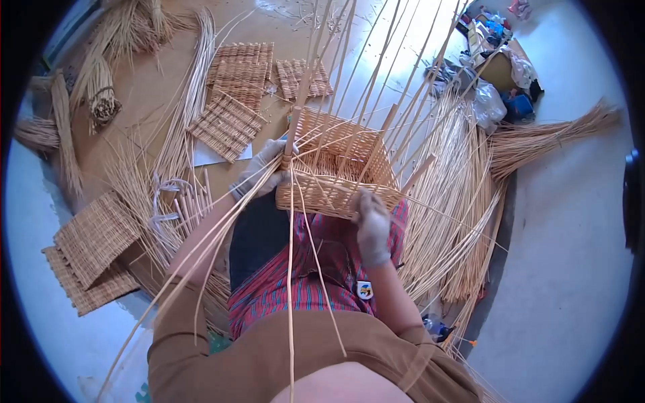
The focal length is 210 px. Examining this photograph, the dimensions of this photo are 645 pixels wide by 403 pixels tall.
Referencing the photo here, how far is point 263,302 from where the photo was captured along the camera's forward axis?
1.363 ft

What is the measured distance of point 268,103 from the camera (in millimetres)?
895

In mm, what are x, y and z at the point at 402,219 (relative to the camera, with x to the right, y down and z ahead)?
(228, 53, 568)

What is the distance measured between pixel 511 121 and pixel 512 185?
0.880 m

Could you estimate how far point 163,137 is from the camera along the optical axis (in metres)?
0.723

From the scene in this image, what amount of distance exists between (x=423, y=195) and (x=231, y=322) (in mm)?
1043

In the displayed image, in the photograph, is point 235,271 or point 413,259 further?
point 413,259

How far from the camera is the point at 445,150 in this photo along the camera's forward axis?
1.152 metres

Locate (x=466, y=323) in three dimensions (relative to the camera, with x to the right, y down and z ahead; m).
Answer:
(0.978, 0.837, 0.981)

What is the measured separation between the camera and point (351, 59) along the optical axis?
111.9 cm

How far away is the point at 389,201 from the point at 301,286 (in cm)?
30.5

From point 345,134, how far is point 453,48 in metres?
2.100

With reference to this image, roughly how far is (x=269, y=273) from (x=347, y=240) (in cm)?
25.0

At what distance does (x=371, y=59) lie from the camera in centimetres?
117.6

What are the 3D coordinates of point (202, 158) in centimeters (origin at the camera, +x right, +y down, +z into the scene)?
(-53.2, -18.6, 78.5)

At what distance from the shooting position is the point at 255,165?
0.381 meters

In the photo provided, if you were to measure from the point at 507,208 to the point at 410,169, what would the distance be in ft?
3.551

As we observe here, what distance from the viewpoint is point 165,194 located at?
724 mm

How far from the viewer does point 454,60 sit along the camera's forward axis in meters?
1.394
